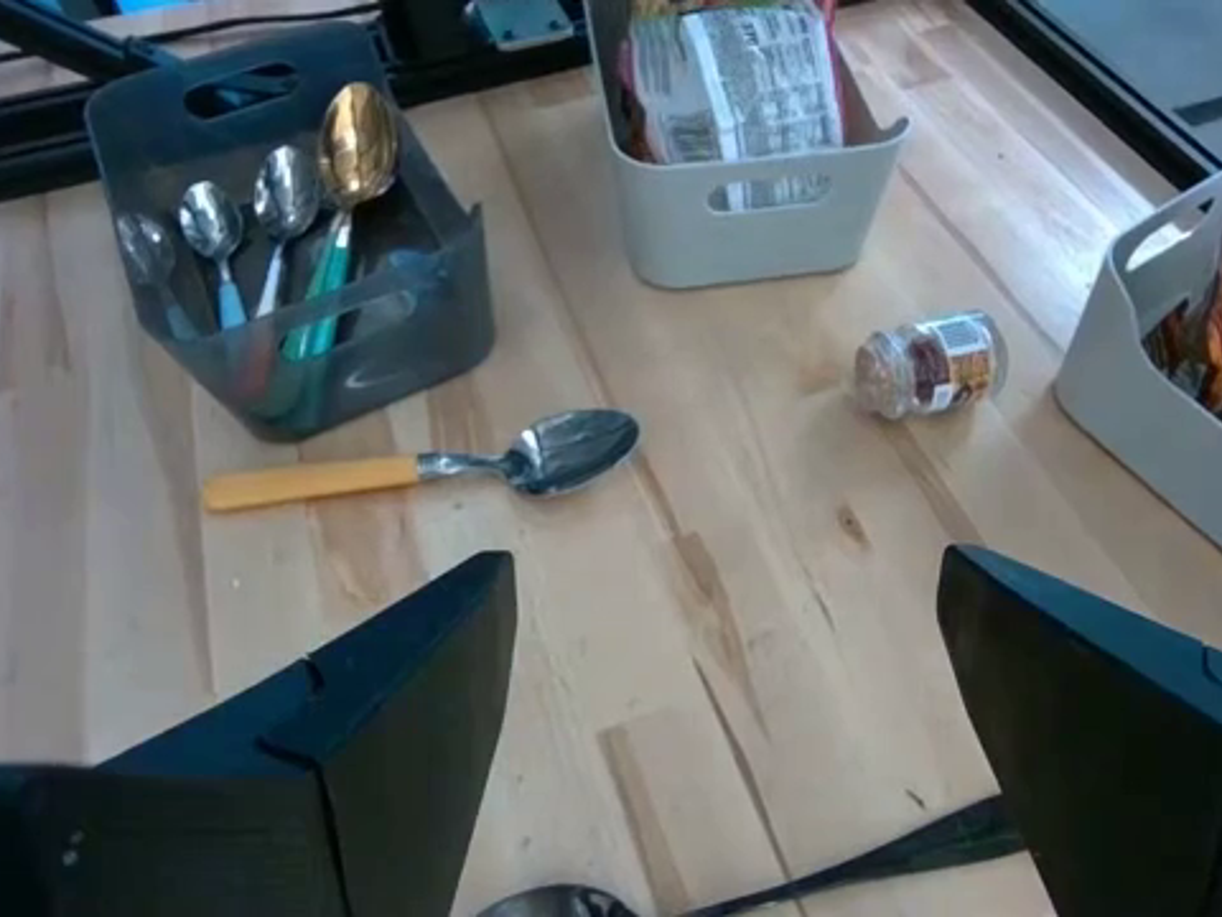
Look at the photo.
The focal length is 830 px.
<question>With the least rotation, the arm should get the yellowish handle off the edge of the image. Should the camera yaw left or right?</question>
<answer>right</answer>
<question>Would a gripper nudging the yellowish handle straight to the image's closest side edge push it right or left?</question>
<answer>left</answer>
